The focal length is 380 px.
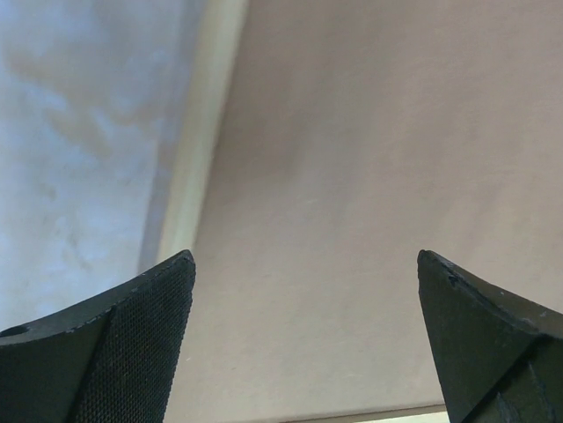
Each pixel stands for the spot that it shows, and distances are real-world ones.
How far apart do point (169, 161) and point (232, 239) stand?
52 mm

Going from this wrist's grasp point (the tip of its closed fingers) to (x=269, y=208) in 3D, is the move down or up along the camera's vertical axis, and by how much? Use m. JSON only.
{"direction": "up", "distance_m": 0.021}

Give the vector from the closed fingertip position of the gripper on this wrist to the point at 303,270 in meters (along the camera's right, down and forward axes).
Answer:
(0.004, 0.016, 0.079)

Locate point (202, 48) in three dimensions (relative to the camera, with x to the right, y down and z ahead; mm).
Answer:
(-34, -71, 168)

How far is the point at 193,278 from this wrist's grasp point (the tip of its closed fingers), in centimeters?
4.5

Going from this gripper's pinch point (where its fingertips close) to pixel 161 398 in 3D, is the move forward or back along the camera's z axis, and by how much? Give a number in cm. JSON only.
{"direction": "back", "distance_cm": 3.2}

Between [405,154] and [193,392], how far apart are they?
193 millimetres

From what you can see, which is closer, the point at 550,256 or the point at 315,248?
the point at 315,248

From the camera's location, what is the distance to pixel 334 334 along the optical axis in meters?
0.254

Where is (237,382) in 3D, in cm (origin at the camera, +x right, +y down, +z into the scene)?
(-2.8, 10.9, 24.3)

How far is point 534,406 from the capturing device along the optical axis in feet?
0.228

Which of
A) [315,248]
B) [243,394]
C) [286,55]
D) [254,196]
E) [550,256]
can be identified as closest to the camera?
[286,55]

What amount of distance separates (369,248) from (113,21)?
0.178m

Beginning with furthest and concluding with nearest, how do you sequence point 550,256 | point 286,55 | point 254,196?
point 550,256
point 254,196
point 286,55

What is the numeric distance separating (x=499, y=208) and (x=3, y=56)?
0.945 feet

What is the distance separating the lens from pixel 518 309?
0.084m

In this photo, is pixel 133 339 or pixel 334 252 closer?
pixel 133 339

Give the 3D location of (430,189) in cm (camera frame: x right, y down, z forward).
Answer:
(9.4, -1.4, 23.5)

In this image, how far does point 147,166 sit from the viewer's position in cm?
17.9

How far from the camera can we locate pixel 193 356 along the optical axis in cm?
22.5

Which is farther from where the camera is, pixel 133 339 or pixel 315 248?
pixel 315 248

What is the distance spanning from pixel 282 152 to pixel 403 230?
99mm

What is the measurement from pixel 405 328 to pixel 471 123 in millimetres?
150

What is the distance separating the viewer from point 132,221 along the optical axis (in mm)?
186

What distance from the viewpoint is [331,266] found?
9.17 inches

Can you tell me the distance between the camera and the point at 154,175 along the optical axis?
7.14 inches

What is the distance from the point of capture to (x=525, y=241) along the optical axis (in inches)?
11.11
